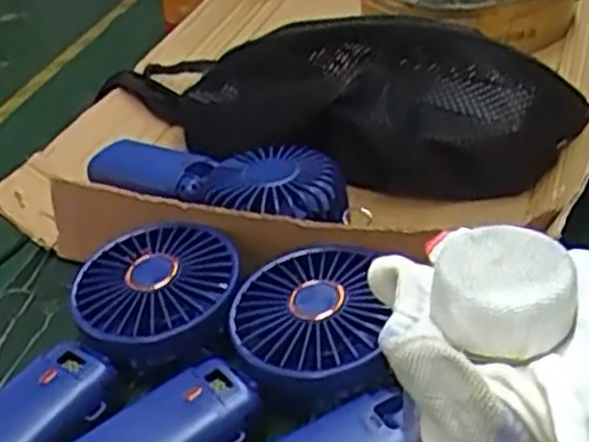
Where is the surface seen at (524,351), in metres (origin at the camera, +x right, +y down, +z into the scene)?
(0.068, 0.038, 0.247)

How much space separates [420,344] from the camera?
24.8 centimetres

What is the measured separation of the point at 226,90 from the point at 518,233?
1.151 ft

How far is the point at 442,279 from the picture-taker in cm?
25.2

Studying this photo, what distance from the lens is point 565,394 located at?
0.748 feet

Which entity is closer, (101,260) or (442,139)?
(101,260)

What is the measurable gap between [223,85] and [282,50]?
82 millimetres

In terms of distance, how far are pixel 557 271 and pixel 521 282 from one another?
1.3 centimetres

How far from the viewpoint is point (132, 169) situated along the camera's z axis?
1.769 ft

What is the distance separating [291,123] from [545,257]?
0.32 meters

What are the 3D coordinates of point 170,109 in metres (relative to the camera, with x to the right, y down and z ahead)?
(-0.090, -0.081, 0.613)

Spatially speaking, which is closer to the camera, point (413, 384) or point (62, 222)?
point (413, 384)

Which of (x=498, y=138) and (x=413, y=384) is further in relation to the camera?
(x=498, y=138)

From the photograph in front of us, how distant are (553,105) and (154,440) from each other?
1.032ft

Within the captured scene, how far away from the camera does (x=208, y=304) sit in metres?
0.42

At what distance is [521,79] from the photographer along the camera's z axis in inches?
19.82

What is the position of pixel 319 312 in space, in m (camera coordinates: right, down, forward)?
(0.012, 0.043, 0.395)

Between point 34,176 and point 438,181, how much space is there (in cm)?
25.5

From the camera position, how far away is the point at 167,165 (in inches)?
21.00

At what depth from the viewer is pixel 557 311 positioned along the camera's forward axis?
9.57 inches

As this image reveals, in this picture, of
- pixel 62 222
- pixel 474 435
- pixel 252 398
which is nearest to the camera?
pixel 474 435

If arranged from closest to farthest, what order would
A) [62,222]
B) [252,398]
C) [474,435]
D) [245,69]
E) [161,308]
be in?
[474,435] → [252,398] → [161,308] → [62,222] → [245,69]

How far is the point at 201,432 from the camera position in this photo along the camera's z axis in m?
0.37
